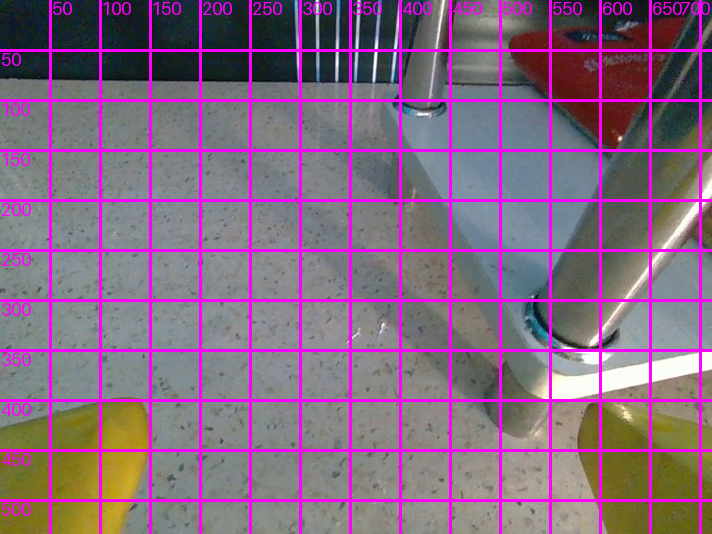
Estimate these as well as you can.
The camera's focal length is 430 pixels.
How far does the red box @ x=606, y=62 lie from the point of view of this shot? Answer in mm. ~238 millimeters
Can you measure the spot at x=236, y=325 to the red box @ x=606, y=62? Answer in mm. ~246 millimeters
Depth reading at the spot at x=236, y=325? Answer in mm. ~214 millimeters
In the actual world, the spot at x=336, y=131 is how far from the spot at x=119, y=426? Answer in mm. ~306 millimeters
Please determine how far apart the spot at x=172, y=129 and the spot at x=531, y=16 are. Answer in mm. ~336 millimeters
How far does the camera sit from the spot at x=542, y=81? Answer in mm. ~263 millimeters
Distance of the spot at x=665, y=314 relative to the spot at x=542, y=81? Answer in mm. ~173 millimeters
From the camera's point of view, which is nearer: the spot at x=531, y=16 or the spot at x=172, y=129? the spot at x=172, y=129
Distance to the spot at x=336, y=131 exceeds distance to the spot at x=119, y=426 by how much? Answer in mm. ~270 millimeters
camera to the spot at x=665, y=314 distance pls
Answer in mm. ~149 millimeters
